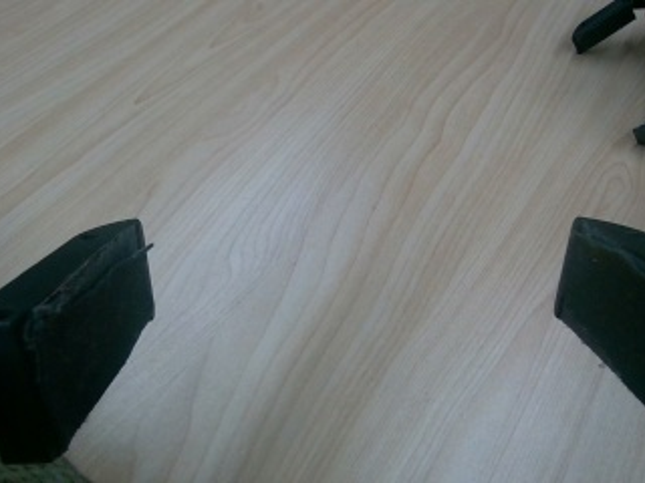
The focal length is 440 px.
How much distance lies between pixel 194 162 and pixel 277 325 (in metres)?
0.12

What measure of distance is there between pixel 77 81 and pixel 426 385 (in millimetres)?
313

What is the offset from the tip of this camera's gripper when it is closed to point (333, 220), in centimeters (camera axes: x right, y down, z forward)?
(-0.3, -1.5, 15.4)

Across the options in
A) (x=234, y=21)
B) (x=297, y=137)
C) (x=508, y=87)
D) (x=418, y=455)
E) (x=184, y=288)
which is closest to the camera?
(x=418, y=455)

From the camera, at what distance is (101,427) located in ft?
0.68

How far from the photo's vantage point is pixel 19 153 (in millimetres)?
283

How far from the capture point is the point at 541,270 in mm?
252

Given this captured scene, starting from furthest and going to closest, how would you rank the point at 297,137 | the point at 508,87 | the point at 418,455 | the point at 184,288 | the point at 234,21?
the point at 234,21 → the point at 508,87 → the point at 297,137 → the point at 184,288 → the point at 418,455

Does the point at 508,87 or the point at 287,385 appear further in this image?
the point at 508,87

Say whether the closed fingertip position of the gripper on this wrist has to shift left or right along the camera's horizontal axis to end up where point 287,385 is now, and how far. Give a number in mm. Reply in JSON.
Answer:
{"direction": "left", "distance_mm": 28}

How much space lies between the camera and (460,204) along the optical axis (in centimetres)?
27.3

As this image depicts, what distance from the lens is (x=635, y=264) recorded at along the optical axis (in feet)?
0.23

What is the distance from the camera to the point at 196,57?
33.1 cm

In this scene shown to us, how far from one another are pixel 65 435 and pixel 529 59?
1.251 ft

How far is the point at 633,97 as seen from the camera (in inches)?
12.72

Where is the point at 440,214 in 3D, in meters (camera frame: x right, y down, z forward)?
(0.072, -0.017, 0.269)

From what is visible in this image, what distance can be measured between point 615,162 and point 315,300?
0.23 m

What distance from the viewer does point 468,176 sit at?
0.930 feet

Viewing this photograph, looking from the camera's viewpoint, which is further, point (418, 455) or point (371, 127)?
point (371, 127)

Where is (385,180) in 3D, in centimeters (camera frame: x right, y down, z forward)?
(4.1, -3.9, 28.1)

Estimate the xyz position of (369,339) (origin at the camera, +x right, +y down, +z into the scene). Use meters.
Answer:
(0.025, 0.052, 0.231)

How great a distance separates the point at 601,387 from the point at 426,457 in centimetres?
9.9

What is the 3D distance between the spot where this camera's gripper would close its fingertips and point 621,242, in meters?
0.06

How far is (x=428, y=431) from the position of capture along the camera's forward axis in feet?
0.69

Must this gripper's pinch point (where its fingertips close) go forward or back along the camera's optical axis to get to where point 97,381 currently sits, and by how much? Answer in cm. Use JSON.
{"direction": "back", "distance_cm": 4.1}

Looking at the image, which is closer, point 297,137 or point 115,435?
point 115,435

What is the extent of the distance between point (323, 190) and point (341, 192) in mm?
11
